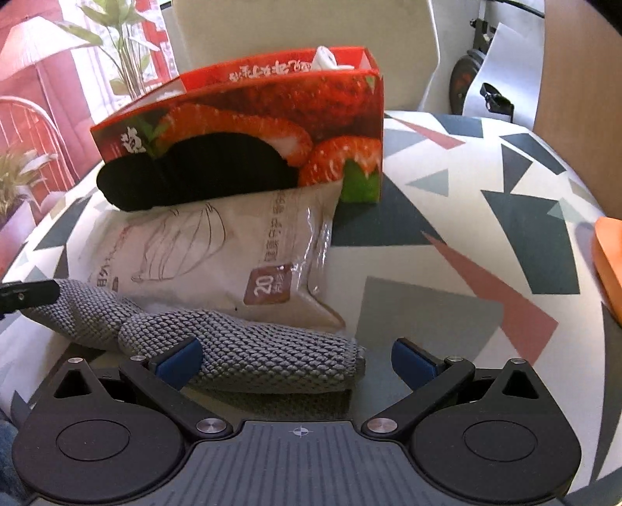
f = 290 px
**Guess how far point (212, 480) is from the lens. Use centimeters.**
4.1

**Compare point (427, 438) with point (311, 88): which one is closer to the camera?**
point (427, 438)

**Going by depth from the camera, is point (270, 69) the nearer one relative to the mask packet at (217, 257)? Yes or no?**
no

**Distance of point (326, 56) from the lens (centimeters)?**
26.9

